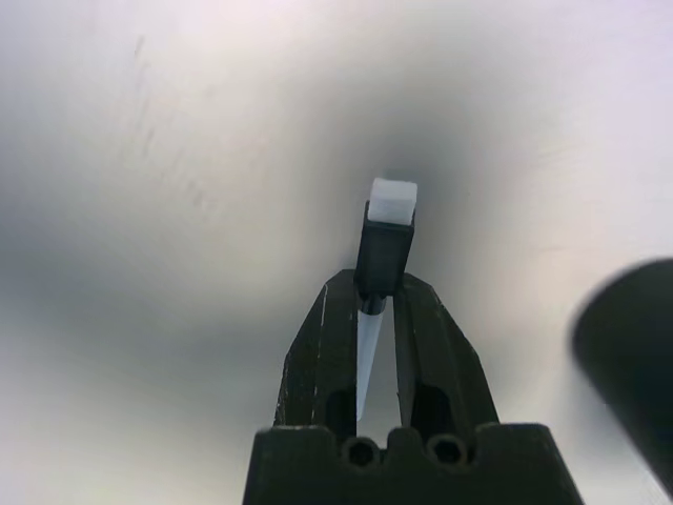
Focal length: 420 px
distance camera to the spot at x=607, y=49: 11.1 centimeters
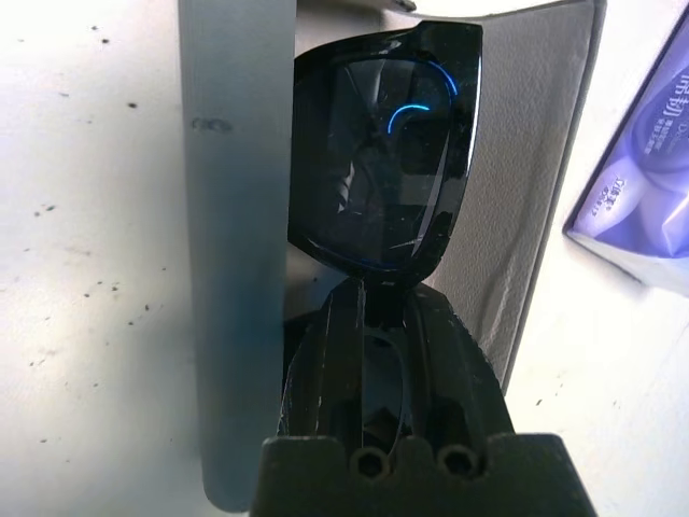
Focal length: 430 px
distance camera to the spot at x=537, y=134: 10.5 centimeters
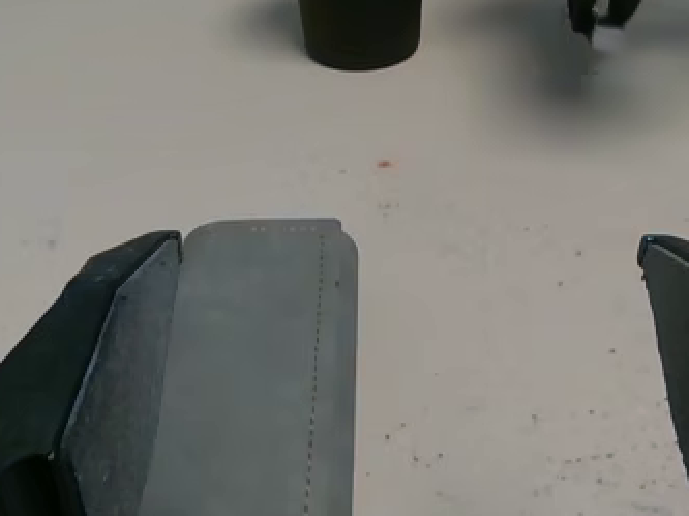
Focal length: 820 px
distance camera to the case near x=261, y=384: 21.4 centimeters
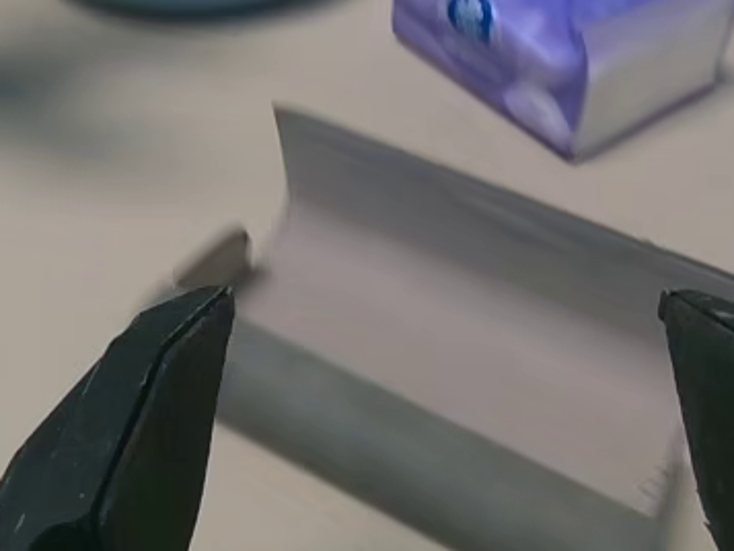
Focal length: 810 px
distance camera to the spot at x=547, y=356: 25.5 centimeters
